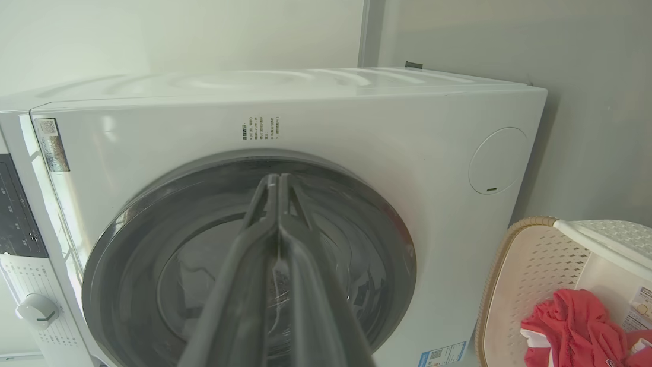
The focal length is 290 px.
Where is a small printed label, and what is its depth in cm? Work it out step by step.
Location: (260, 128)
Opposite edges: (241, 127), (280, 127)
Size in pixels = 280 - 241 = 39 px
Real size ≈ 4.9 cm
Depth = focal length * real size / size in pixels = 290 * 4.9 / 39 = 36.4 cm
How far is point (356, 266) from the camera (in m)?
0.47
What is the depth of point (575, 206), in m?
0.43
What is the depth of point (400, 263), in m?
0.46
